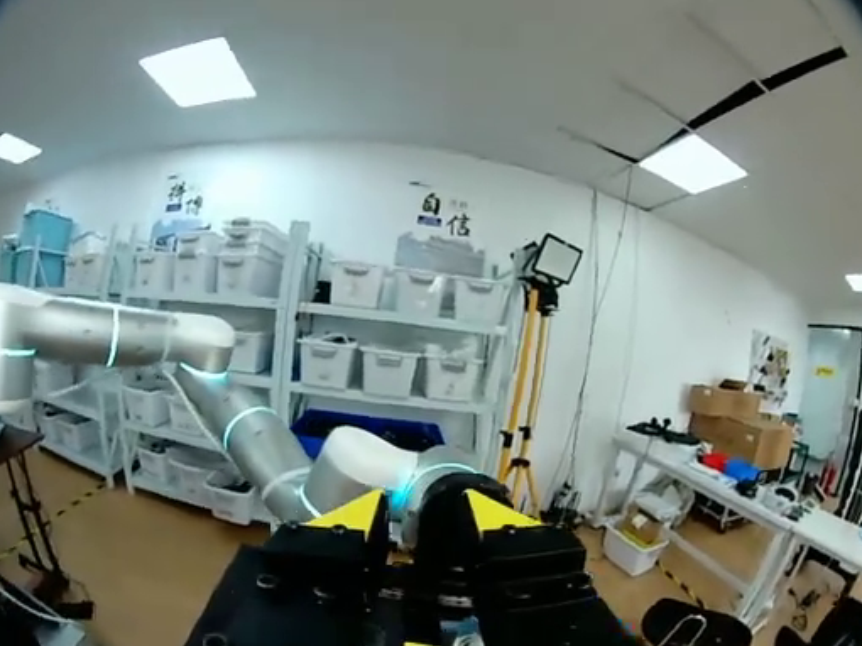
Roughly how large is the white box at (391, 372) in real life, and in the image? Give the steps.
Real size ≈ 24.8 cm
Opposite edges: (363, 369), (413, 375)
Size in pixels = √((413 - 363)² + (375 - 369)²) = 50 px
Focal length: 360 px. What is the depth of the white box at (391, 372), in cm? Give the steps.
Distance from the camera = focal length · real size / size in pixels = 360 · 24.8 / 50 = 178.6 cm
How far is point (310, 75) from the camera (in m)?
1.402
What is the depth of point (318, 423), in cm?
216.1
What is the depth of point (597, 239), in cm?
244.1
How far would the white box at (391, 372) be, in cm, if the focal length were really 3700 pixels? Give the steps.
Distance from the camera = focal length · real size / size in pixels = 3700 · 24.8 / 50 = 1835.2 cm
